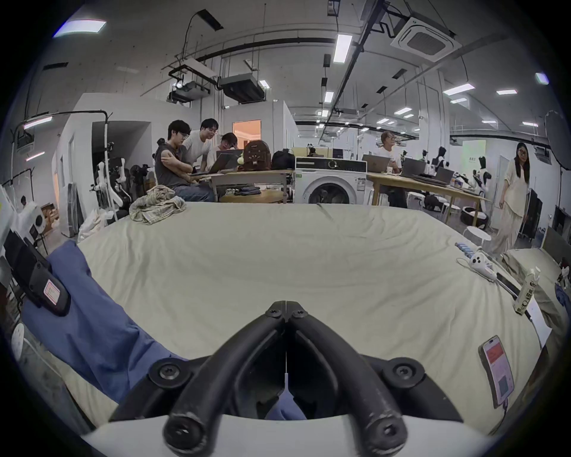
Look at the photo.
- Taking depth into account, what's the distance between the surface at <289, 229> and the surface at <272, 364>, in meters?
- 0.531 meters.
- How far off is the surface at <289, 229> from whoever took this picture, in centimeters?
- 59.8 centimeters.
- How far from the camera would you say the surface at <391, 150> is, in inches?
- 67.5 inches.
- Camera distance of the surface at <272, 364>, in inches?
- 2.8 inches.
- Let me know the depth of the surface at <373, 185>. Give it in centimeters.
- 125.7 centimeters.
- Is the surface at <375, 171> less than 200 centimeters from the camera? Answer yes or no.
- Yes.
